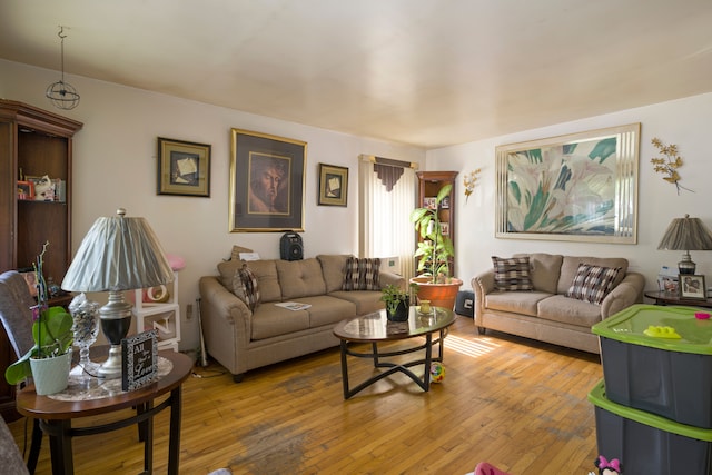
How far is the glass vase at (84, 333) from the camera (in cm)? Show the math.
Edges: (84, 293), (86, 373)
Actual span ≈ 33.9 cm
Span in the image = sqrt((86 - 84)^2 + (373 - 293)^2) = 80 px
Focal length ≈ 370 px
Distance = focal length * actual span / span in the image = 370 * 33.9 / 80 = 156.8 cm
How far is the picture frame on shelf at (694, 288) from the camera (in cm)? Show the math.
Edges: (679, 287), (705, 287)
Actual span ≈ 23.8 cm
Span in the image = 705 - 679 = 26 px
Distance = focal length * actual span / span in the image = 370 * 23.8 / 26 = 338.7 cm
